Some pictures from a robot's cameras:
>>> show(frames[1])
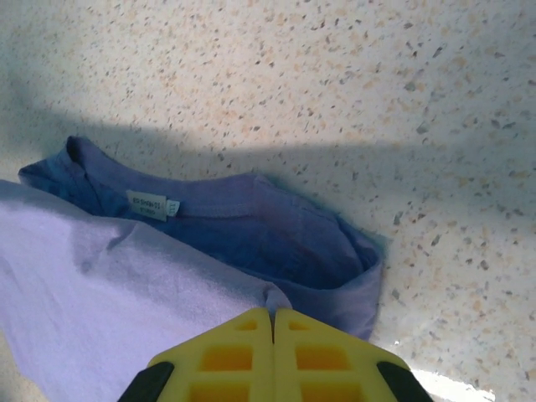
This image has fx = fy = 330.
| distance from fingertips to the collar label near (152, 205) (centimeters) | 14.3 |
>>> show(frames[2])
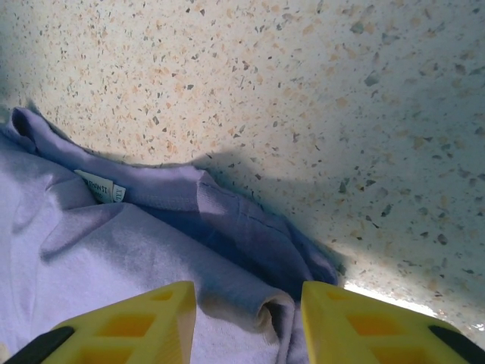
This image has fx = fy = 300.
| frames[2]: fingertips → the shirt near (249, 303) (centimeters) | 0.3 |
